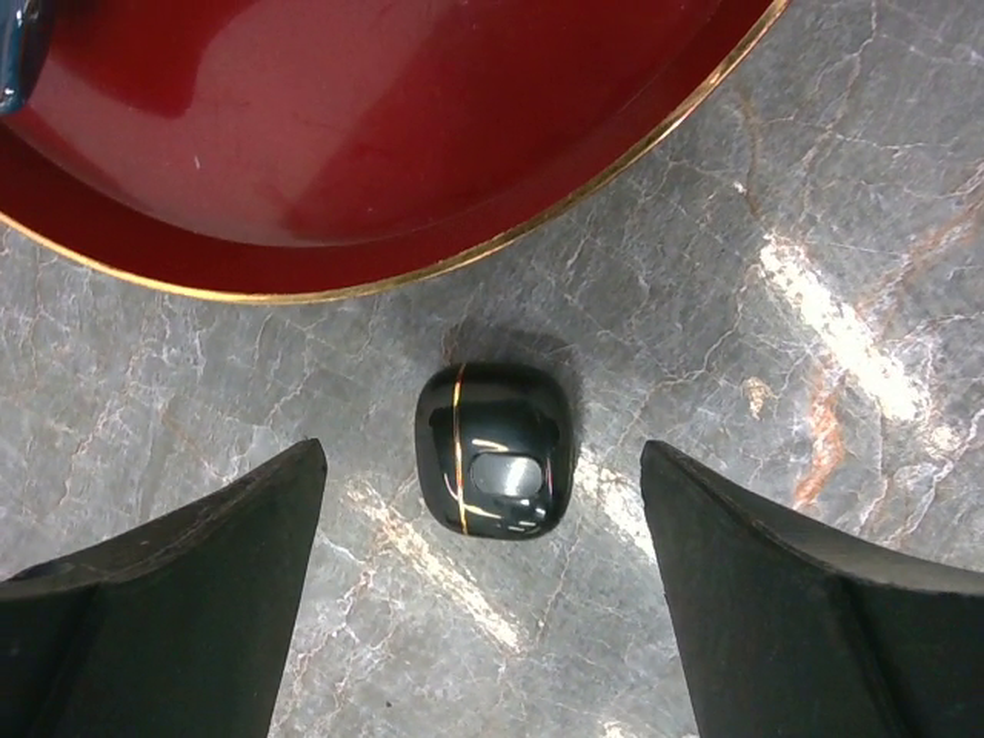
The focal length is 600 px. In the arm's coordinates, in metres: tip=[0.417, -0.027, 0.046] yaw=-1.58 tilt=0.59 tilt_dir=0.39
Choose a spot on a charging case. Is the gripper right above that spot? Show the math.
Charging case: at (492, 449)
Going straight down, the gripper lands at: (492, 434)
Offset right in the image ~ 0.000 m
Offset up in the image ~ -0.004 m
Image right, in the arm's axes = (cos(yaw), sin(yaw)) = (cos(-1.58), sin(-1.58)) = (-0.009, -1.000)
Image up, in the arm's axes = (-sin(yaw), cos(yaw)) = (1.000, -0.009)
Move = offset right * image right + offset up * image up = 0.000 * (-0.009, -1.000) + (-0.004) * (1.000, -0.009) = (-0.004, 0.000) m
Goal = tip + move = (0.417, -0.027) + (-0.004, 0.000) = (0.413, -0.027) m
Distance to move = sqrt((-0.004)**2 + 0.000**2) = 0.004 m
Lined up (within 0.02 m)? 0.004 < 0.02, so yes
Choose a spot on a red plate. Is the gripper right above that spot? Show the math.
Red plate: at (386, 139)
Going straight down, the gripper lands at: (492, 434)
Offset right in the image ~ -0.033 m
Offset up in the image ~ 0.075 m
Image right, in the arm's axes = (cos(yaw), sin(yaw)) = (cos(-1.58), sin(-1.58)) = (-0.009, -1.000)
Image up, in the arm's axes = (-sin(yaw), cos(yaw)) = (1.000, -0.009)
Move = offset right * image right + offset up * image up = -0.033 * (-0.009, -1.000) + 0.075 * (1.000, -0.009) = (0.075, 0.032) m
Goal = tip + move = (0.417, -0.027) + (0.075, 0.032) = (0.492, 0.005) m
Distance to move = sqrt(0.075**2 + 0.032**2) = 0.082 m
Lined up (within 0.02 m)? 0.082 >= 0.02, so no
